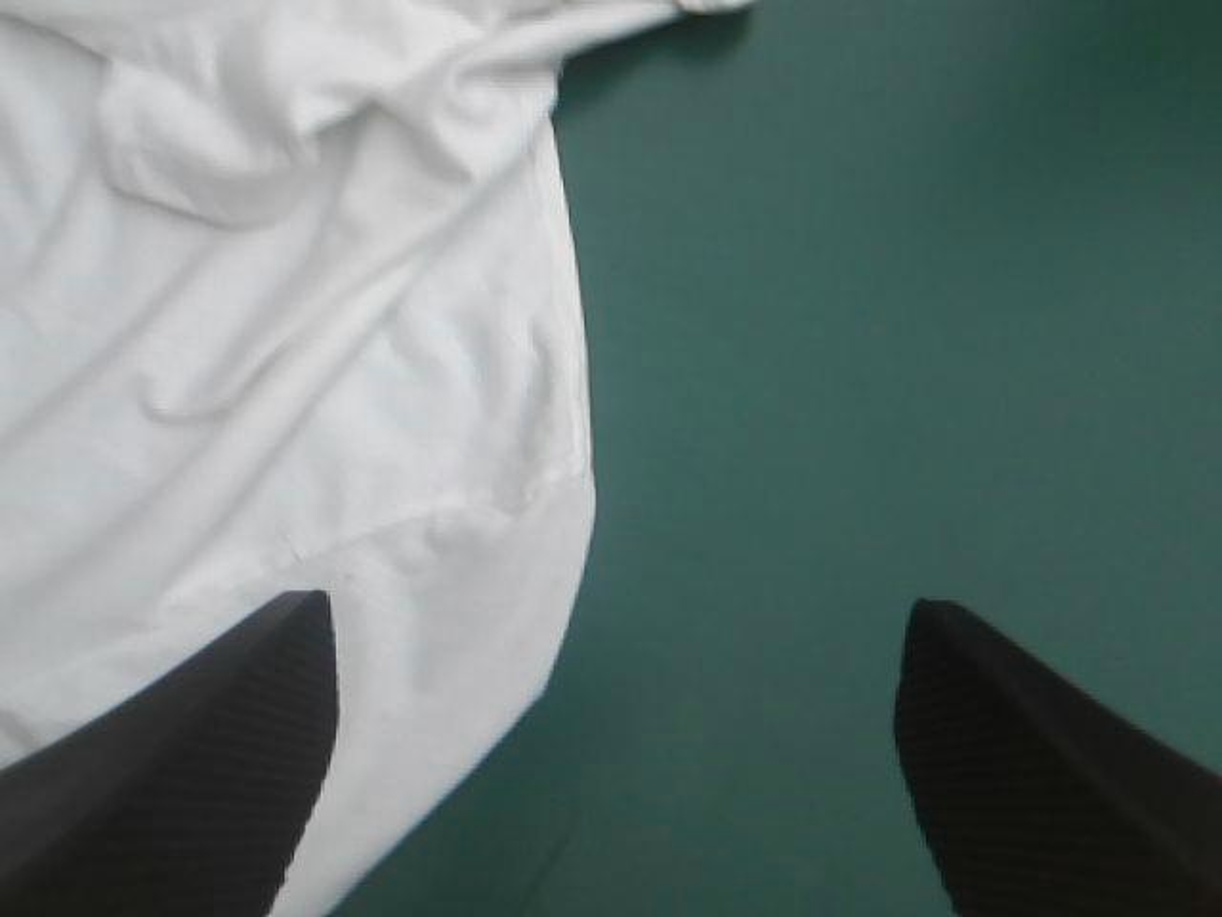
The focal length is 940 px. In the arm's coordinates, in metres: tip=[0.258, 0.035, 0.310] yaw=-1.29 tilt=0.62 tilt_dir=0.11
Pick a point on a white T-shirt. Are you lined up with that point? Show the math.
White T-shirt: pixel (294, 348)
Where the gripper would land if lowered vertically: (529, 653)
Gap right in the image ≈ -0.092 m
Gap up in the image ≈ 0.109 m
Image right, in the arm's axes = (cos(yaw), sin(yaw)) = (cos(-1.29), sin(-1.29)) = (0.277, -0.961)
Image up, in the arm's axes = (-sin(yaw), cos(yaw)) = (0.961, 0.277)
Move = gap right × image right + gap up × image up = -0.092 × (0.277, -0.961) + 0.109 × (0.961, 0.277) = (0.079, 0.119) m
Goal = tip + move = (0.258, 0.035) + (0.079, 0.119) = (0.337, 0.154) m
Distance to move = √(0.079² + 0.119²) = 0.143 m
Lined up (within 0.02 m)? 0.143 ≥ 0.02, so no
